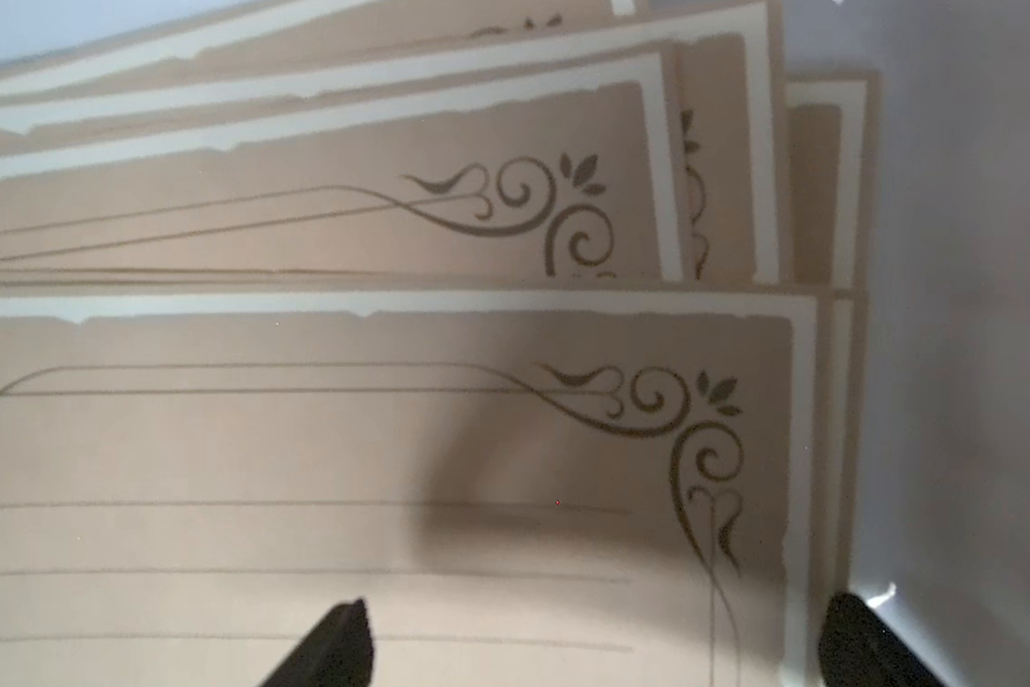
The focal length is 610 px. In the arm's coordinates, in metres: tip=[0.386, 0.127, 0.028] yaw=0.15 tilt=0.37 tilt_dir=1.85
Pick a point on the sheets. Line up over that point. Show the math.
Sheets: at (262, 500)
Spot straight below the gripper: (587, 590)
Offset right in the picture ≈ -0.057 m
Offset up in the picture ≈ 0.014 m
Picture right, in the arm's axes = (cos(yaw), sin(yaw)) = (cos(0.15), sin(0.15)) = (0.989, 0.149)
Picture up, in the arm's axes = (-sin(yaw), cos(yaw)) = (-0.149, 0.989)
Move = offset right × picture right + offset up × picture up = -0.057 × (0.989, 0.149) + 0.014 × (-0.149, 0.989) = (-0.058, 0.005) m
Target = tip + move = (0.386, 0.127) + (-0.058, 0.005) = (0.328, 0.132) m
Length of the move = √((-0.058)² + 0.005²) = 0.058 m
Already lined up (within 0.02 m)? 0.058 ≥ 0.02, so no
